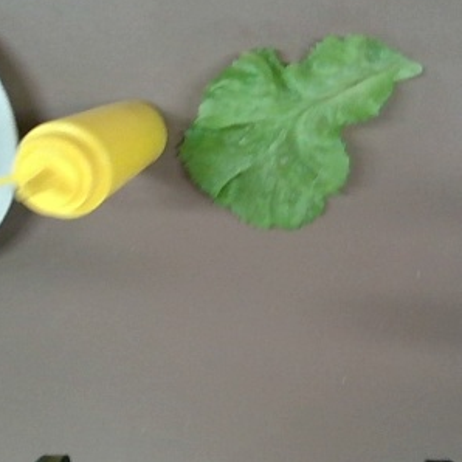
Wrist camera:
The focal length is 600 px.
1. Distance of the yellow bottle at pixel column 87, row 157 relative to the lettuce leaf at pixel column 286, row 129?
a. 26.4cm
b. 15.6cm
b. 15.6cm
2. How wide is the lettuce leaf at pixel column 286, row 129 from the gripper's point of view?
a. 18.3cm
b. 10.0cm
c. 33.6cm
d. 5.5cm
b. 10.0cm
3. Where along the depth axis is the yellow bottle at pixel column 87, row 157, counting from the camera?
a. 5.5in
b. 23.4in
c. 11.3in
c. 11.3in
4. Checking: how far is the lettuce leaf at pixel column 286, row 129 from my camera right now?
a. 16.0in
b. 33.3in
a. 16.0in
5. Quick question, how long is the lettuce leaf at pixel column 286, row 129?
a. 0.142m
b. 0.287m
a. 0.142m
